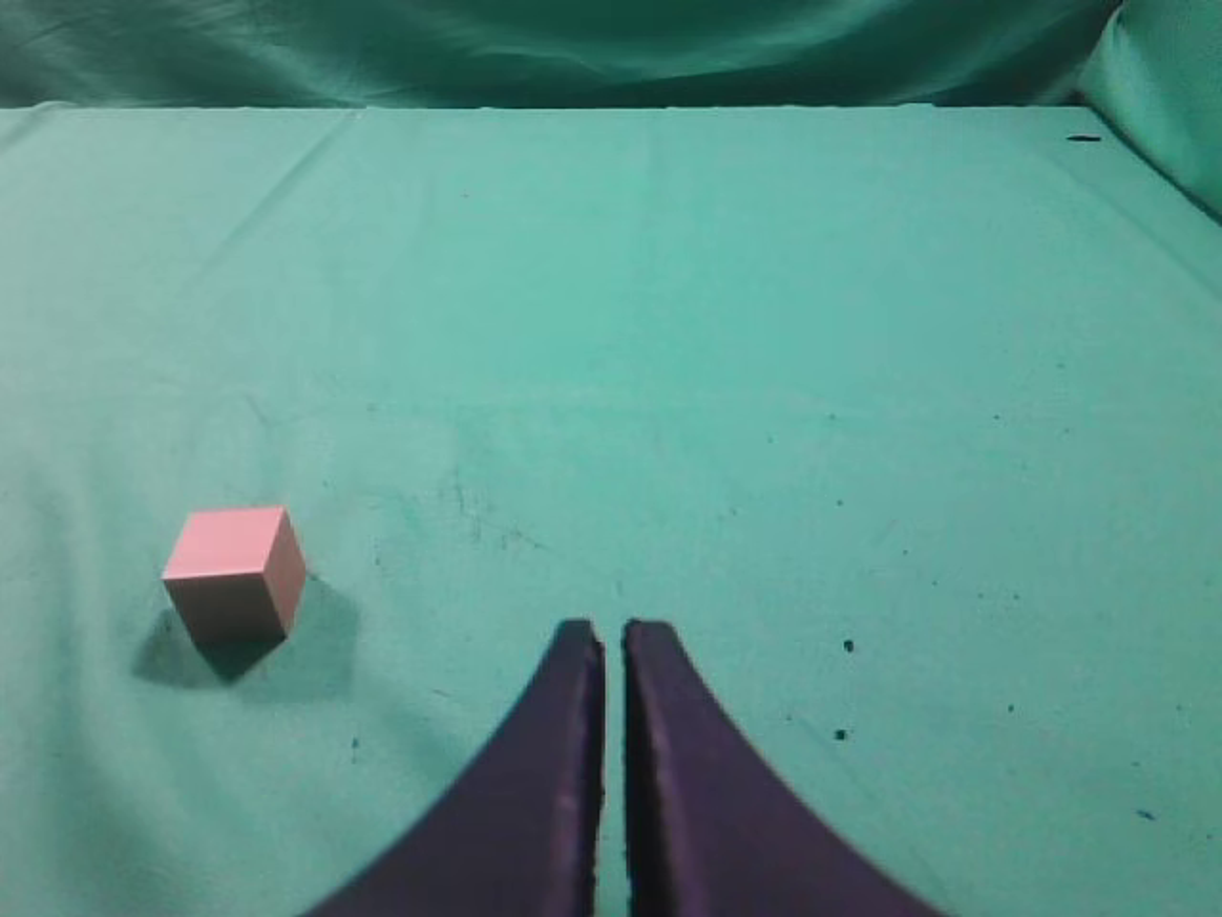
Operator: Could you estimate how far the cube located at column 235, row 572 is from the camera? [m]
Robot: Roughly 0.280m.
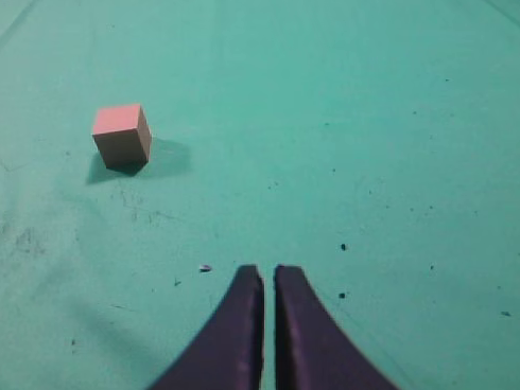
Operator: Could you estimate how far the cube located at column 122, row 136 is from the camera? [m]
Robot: Roughly 0.349m.
